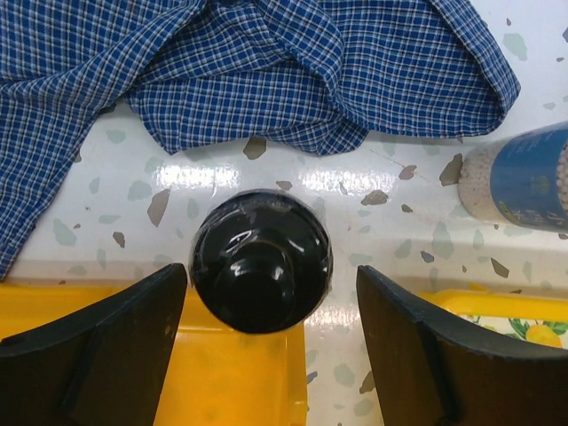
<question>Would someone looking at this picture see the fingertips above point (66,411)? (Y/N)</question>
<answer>Y</answer>
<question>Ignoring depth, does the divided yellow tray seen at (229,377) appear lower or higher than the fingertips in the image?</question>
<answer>lower</answer>
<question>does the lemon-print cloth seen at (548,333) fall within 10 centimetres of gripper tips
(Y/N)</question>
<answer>N</answer>
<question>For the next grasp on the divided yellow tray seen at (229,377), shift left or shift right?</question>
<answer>left</answer>
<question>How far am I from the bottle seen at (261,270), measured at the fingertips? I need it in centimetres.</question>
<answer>4.8 centimetres</answer>
